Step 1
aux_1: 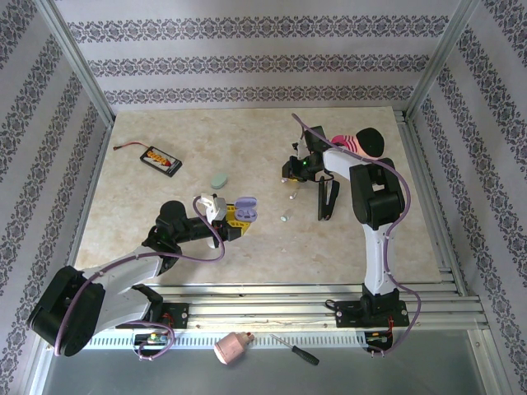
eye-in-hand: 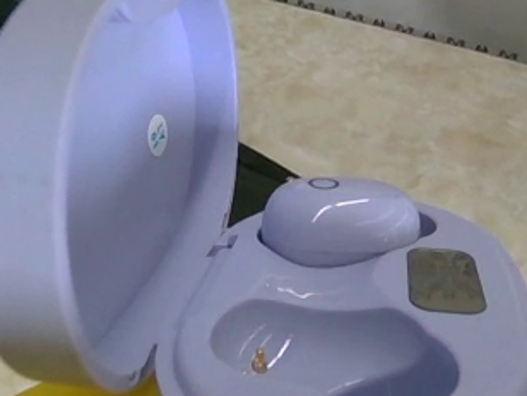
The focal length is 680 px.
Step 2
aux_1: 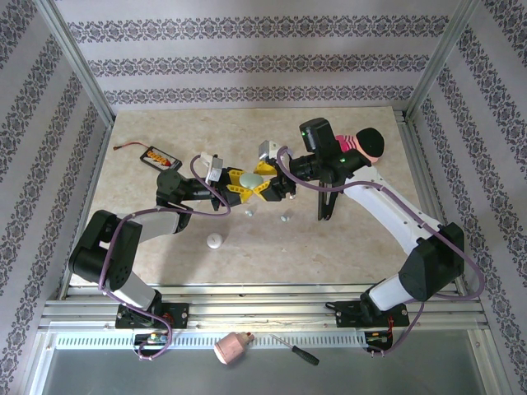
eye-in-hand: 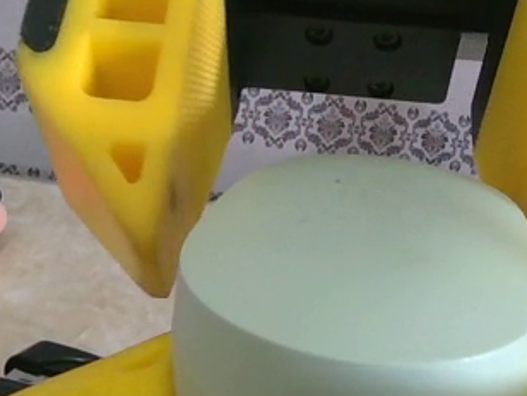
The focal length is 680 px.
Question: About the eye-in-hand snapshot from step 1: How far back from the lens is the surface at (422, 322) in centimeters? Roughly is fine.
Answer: around 7 centimeters

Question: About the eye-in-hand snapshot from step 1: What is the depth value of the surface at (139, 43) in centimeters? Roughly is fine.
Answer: around 8 centimeters

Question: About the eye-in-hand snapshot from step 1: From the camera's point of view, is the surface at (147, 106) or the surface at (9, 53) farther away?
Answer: the surface at (147, 106)

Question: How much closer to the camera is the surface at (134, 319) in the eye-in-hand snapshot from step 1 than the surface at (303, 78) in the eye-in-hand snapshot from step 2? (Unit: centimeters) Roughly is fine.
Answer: 9 centimeters

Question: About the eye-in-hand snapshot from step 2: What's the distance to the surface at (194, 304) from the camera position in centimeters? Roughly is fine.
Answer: around 7 centimeters

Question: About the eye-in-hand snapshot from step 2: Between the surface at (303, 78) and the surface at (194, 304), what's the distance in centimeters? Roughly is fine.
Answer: around 10 centimeters

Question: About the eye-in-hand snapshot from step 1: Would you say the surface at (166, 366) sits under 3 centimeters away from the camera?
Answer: no

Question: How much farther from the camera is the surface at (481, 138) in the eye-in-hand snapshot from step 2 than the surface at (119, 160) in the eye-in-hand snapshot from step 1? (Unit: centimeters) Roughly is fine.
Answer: 6 centimeters

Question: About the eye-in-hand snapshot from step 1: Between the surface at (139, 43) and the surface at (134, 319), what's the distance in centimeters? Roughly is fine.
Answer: around 3 centimeters

